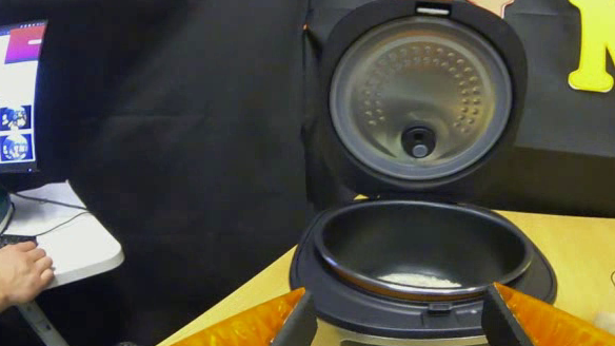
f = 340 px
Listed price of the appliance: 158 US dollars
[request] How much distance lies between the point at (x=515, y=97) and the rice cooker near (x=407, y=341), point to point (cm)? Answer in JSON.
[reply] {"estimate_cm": 27.4}
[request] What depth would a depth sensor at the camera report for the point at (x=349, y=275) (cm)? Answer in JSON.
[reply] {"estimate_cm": 22.1}
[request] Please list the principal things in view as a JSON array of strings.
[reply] ["rice cooker", "wooden table", "monitor", "hand", "white table", "black curtain", "yellow letter-shaped decoration", "orange gripper fingers"]
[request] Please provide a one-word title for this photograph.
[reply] Cooking
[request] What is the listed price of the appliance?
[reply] The listed price of the appliance is 158 US dollars.
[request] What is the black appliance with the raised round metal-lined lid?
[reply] It is a rice cooker.
